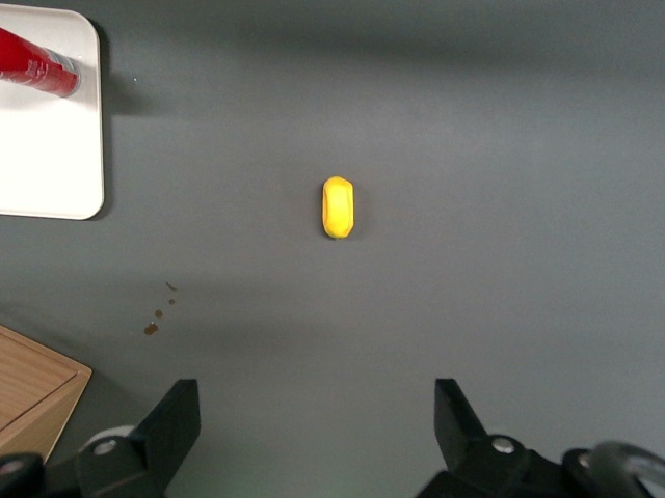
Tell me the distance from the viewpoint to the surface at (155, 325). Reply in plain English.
Measured from the camera, the surface at (155, 325) is 23.2 inches away.
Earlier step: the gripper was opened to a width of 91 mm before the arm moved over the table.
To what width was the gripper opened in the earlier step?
91 mm
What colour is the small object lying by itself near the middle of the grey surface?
Bright yellow
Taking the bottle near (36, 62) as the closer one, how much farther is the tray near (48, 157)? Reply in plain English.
Along the depth axis, the tray near (48, 157) lies beyond the bottle near (36, 62) by 3.7 inches.
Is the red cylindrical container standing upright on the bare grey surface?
No, it is lying on its side on the white tray.
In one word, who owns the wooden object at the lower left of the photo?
Unknown
